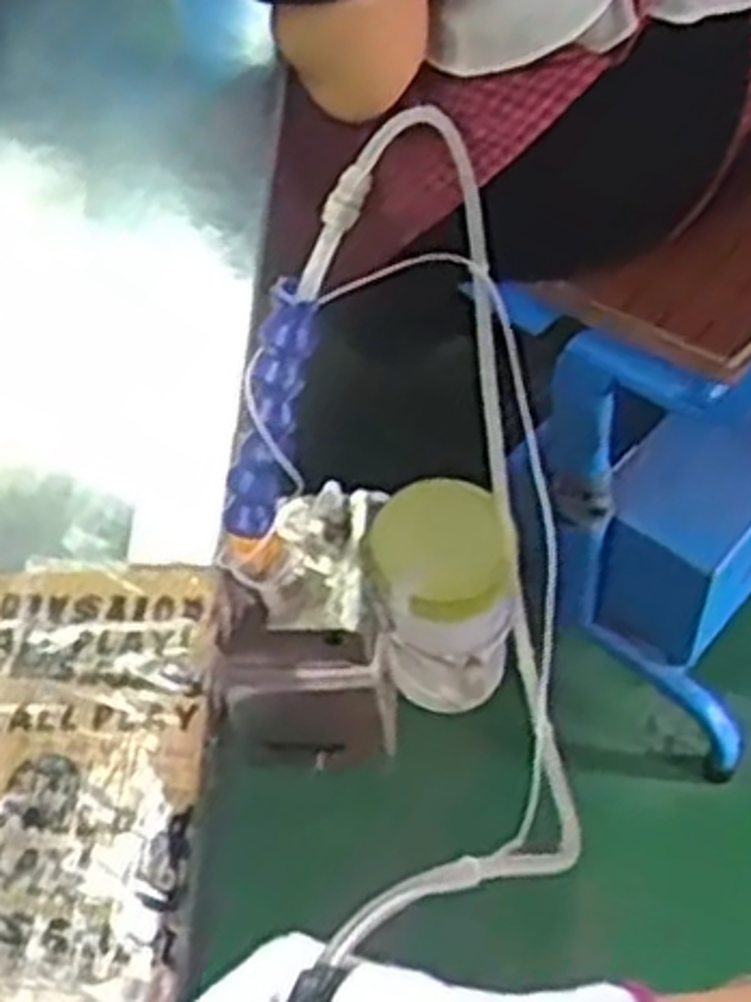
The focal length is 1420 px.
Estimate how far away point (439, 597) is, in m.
0.703
